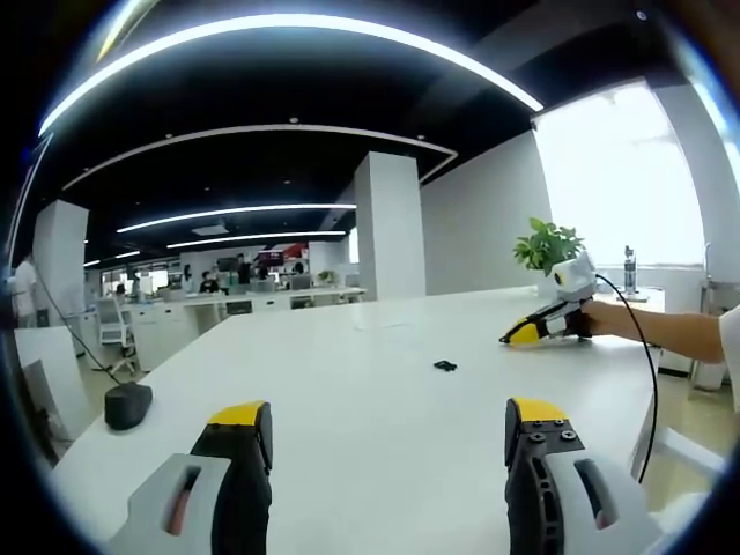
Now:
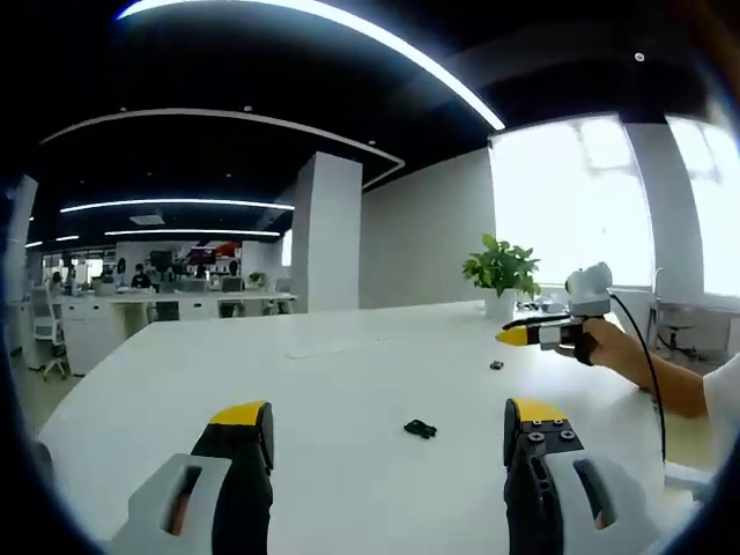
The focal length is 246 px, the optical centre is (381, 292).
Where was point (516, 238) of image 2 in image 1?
[571, 220]
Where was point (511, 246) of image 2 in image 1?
[557, 227]
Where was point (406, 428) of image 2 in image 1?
[435, 366]
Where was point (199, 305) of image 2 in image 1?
[271, 303]
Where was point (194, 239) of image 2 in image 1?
[260, 244]
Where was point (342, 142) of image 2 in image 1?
[393, 140]
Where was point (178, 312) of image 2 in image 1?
[252, 310]
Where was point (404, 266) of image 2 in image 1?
[467, 255]
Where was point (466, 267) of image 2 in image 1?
[517, 251]
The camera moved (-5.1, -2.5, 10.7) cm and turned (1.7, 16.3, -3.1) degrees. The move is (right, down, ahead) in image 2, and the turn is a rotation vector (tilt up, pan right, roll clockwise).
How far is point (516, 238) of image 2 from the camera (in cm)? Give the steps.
In image 1: (571, 220)
Lens distortion: too large to triangulate
Depth by eye ≈ 229.1 cm
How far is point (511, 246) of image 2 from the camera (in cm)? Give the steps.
In image 1: (557, 227)
Lens distortion: too large to triangulate
Depth by eye ≈ 101.3 cm
